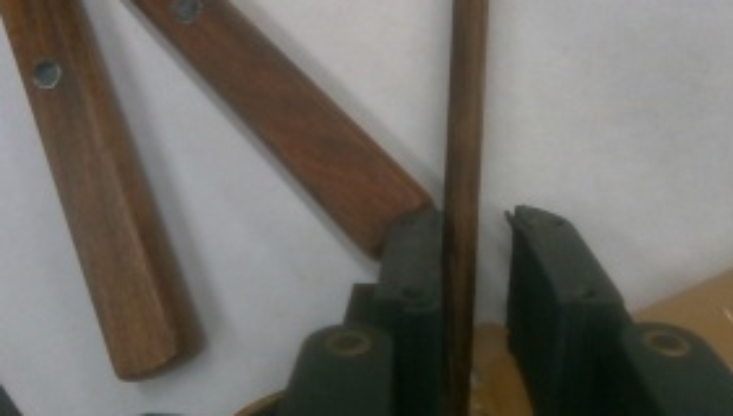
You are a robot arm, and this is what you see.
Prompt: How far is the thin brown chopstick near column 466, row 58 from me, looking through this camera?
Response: 10.5 centimeters

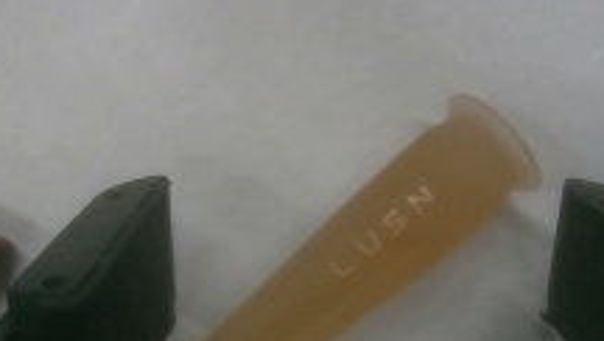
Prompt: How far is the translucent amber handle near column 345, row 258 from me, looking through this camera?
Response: 9.8 centimeters

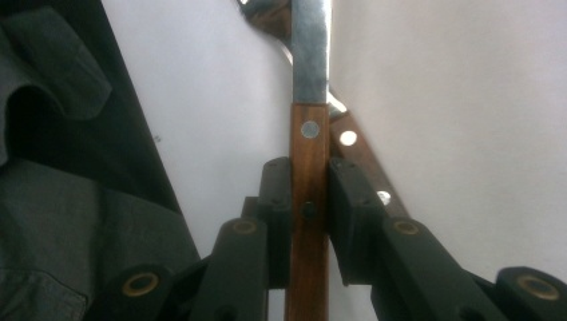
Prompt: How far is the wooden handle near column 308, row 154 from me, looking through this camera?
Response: 8.3 centimeters

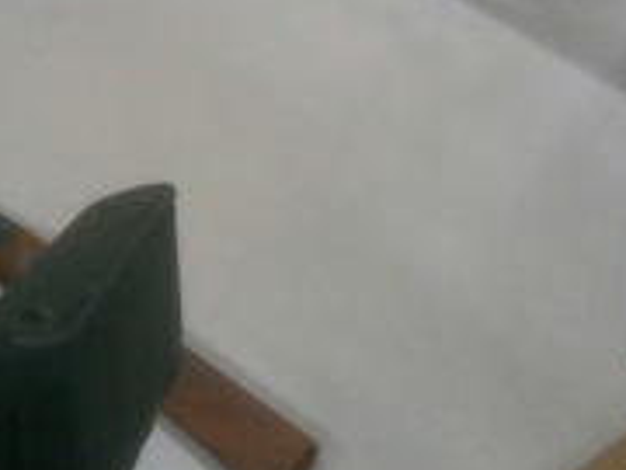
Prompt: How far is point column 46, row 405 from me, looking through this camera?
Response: 6.8 centimeters

